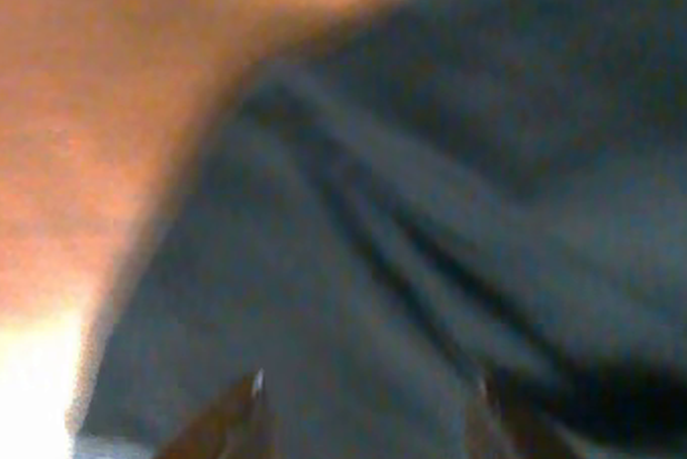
Query: How much reach is still needed along the approach axis to get level with the dark fabric at 629,180, in centimeters? Tell me briefly.
Result: Approximately 14.5 cm.
Query: How far do I need to slide sideways to line up with the dark fabric at 629,180, in centimeters? Tell me briefly.
Result: From here, 9.6 cm to the right.
